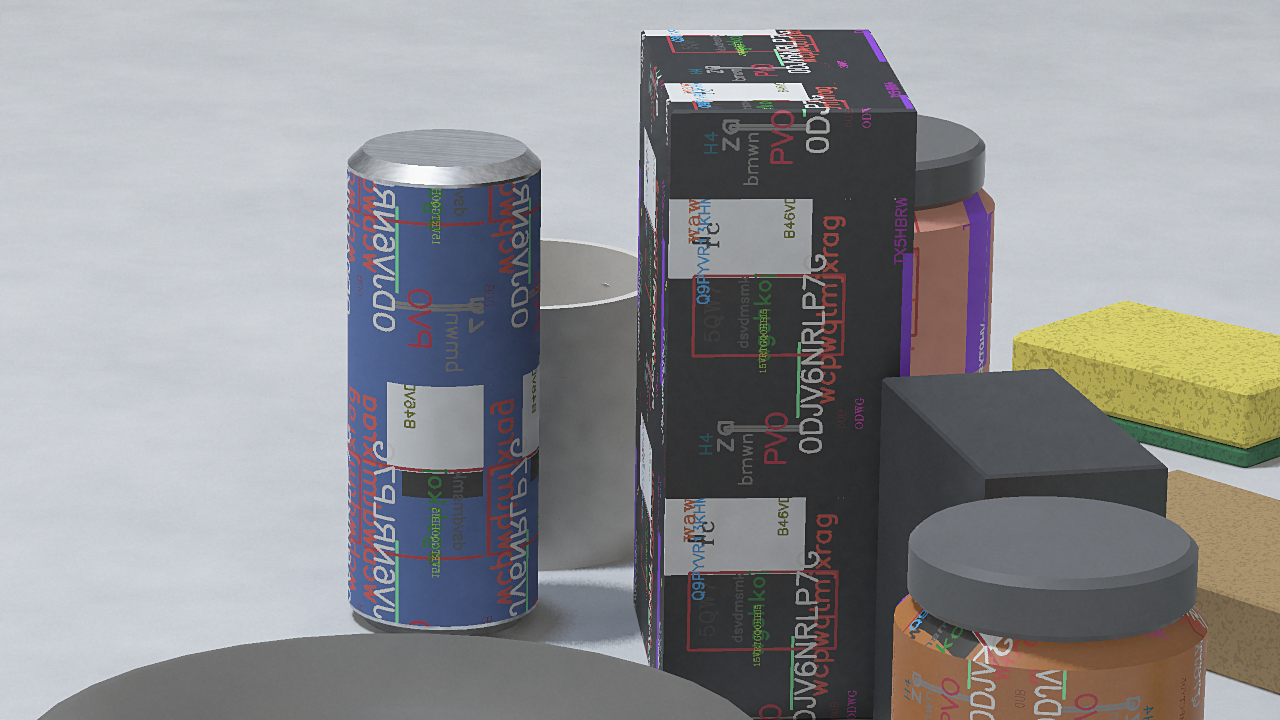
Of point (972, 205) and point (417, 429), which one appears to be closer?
point (417, 429)

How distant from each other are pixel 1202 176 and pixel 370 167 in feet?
2.085

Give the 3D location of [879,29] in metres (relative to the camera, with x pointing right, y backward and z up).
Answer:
(0.103, -2.206, 0.142)

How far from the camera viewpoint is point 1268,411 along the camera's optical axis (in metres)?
1.583

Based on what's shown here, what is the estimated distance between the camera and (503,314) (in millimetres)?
1392

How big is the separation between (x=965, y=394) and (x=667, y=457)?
0.082 metres

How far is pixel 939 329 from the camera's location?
1.526 meters

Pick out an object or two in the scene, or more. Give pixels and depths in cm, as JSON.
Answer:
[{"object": "can", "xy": [443, 381], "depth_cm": 139.1}, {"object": "sponge", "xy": [1169, 378], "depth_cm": 159.4}]

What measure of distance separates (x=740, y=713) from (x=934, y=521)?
130 millimetres

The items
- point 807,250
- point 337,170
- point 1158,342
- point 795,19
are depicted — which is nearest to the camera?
point 807,250

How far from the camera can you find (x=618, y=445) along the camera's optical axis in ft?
4.842

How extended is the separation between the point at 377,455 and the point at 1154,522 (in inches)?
11.45

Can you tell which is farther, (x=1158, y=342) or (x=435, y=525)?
(x=1158, y=342)

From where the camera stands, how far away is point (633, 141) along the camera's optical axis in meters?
1.997

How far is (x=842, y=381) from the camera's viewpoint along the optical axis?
4.362ft

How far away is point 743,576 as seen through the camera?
134.2 cm

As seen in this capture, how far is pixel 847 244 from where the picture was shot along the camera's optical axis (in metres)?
1.320

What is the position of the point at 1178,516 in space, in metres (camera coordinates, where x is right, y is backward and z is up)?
(0.153, -1.453, -0.044)
